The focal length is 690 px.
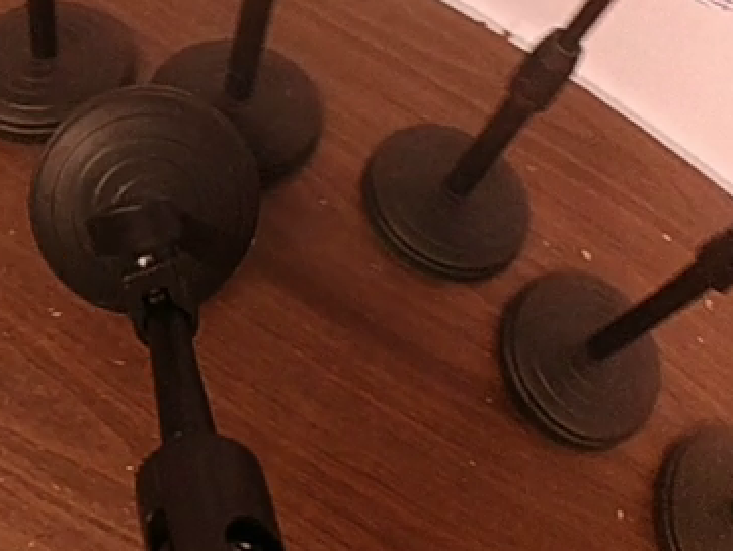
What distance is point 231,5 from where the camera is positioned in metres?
0.461

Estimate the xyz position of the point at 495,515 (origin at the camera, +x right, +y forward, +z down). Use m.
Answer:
(0.069, 0.347, 0.127)

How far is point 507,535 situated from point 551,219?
8.40 inches

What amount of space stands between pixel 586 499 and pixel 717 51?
1.206 feet

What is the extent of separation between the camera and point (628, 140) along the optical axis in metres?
0.523

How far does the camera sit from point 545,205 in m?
0.459

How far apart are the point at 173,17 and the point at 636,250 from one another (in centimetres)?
36.4

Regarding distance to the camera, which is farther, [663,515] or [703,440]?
[703,440]

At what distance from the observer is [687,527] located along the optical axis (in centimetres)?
36.1

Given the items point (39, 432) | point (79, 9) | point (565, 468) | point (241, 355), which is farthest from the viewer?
point (79, 9)

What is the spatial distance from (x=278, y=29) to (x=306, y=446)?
28.9cm

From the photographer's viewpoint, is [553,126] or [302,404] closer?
[302,404]

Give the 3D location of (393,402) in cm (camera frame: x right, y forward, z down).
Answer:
(1.5, 36.0, 6.7)

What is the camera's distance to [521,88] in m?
0.325

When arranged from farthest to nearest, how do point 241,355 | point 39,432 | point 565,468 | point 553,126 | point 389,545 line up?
1. point 553,126
2. point 565,468
3. point 241,355
4. point 389,545
5. point 39,432

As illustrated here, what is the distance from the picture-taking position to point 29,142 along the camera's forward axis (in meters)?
0.359

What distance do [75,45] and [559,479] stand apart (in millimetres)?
385

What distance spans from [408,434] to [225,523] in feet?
0.866

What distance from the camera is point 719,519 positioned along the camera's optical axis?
1.207 feet

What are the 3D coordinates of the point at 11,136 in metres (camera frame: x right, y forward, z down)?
(-0.205, 0.356, -0.081)

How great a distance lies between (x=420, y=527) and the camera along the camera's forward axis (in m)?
0.332

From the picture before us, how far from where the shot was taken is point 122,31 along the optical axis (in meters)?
0.409

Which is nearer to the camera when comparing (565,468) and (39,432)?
(39,432)
